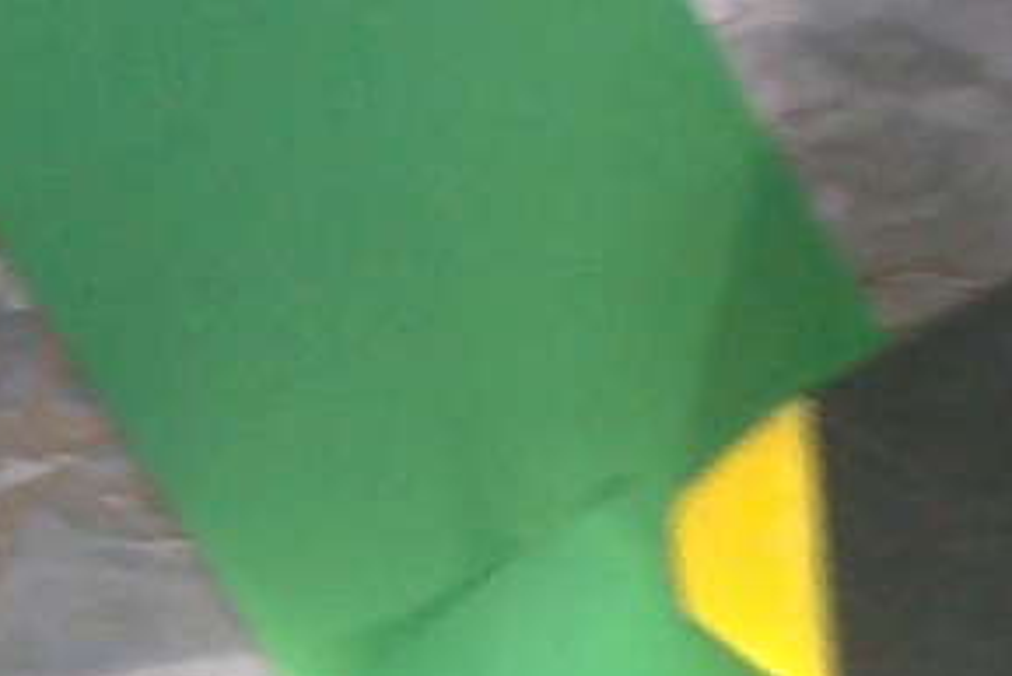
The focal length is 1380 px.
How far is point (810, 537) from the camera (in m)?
0.16
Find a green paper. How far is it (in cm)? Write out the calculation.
Location: (344, 120)
Edge pixels: (268, 644), (843, 269)
Size in the image = √((843 − 268)² + (644 − 269)²) = 686 px
Real size ≈ 9.7 cm
Distance from the camera = focal length × real size / size in the image = 1380 × 9.7 / 686 = 19.5 cm
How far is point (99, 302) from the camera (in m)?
0.17
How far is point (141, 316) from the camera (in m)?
0.17
